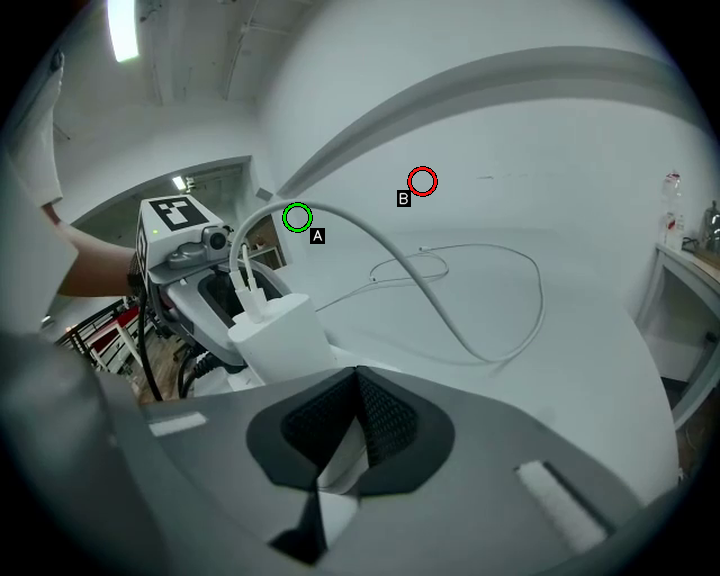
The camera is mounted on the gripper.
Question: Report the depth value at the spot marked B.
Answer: roughly 85.7 centimetres

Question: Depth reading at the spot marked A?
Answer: roughly 220.9 centimetres

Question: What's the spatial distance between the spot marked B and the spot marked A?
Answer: roughly 187.0 centimetres

